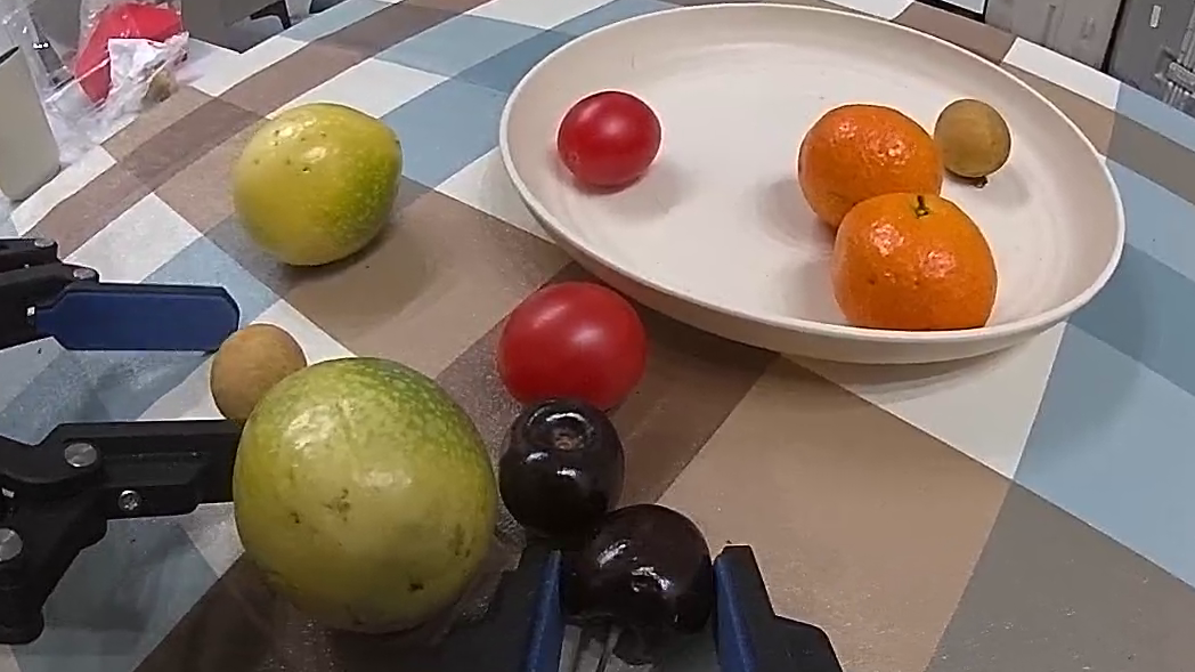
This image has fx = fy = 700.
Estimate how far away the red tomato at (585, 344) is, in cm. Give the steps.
Physical size ≈ 3.5 cm
Opposite edges: (498, 338), (648, 349)
Size in the image = √((648 - 498)² + (349 - 338)²) = 150 px
Depth = focal length · physical size / size in the image = 700 · 3.5 / 150 = 16.3 cm
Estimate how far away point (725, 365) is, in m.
0.186
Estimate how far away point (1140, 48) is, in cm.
115.3
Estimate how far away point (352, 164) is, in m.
0.192
